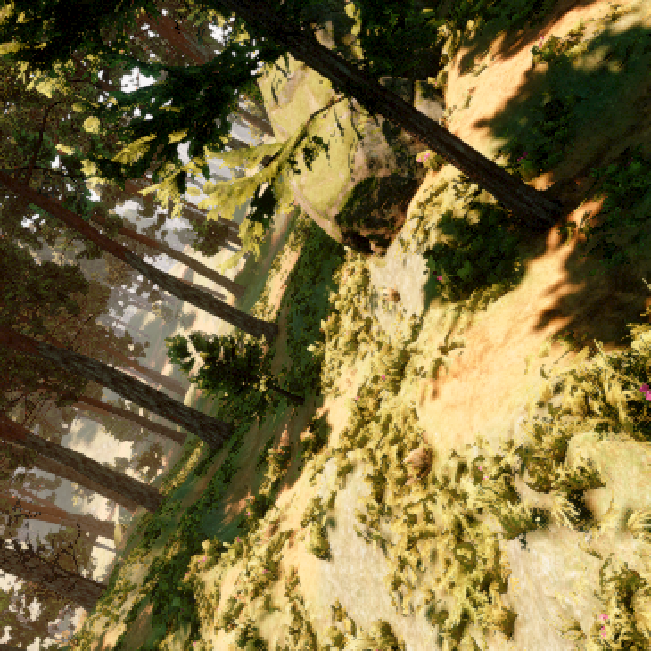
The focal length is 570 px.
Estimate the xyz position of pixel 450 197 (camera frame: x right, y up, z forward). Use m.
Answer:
(1.83, 1.92, 8.32)

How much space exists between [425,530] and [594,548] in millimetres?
2822

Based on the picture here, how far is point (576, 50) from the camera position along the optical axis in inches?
278

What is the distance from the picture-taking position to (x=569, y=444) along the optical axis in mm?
4145

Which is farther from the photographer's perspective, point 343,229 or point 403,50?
point 343,229

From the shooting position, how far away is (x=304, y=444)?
12970 millimetres

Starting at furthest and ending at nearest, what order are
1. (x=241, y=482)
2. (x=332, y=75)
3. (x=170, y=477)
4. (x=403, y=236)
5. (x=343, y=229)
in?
(x=170, y=477), (x=241, y=482), (x=343, y=229), (x=403, y=236), (x=332, y=75)

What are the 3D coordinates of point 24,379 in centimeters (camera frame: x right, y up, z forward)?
(-1937, -331, 3644)

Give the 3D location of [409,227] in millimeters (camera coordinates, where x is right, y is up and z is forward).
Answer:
(1423, 1703, 9659)

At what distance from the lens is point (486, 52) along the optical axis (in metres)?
9.43

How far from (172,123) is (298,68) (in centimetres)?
721

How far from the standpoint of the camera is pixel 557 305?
602 centimetres

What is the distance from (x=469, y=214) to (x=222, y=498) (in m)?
11.5

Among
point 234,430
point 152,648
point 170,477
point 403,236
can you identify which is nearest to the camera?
point 403,236

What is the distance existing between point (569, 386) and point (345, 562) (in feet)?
16.8

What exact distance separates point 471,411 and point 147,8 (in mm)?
5333

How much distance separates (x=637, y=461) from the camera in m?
3.72

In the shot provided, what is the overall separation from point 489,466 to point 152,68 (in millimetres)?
4329

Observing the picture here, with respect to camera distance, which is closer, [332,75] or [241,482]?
[332,75]

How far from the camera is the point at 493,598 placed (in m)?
5.36

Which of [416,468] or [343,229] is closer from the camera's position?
[416,468]

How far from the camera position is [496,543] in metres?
5.36

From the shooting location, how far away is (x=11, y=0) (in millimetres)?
4146
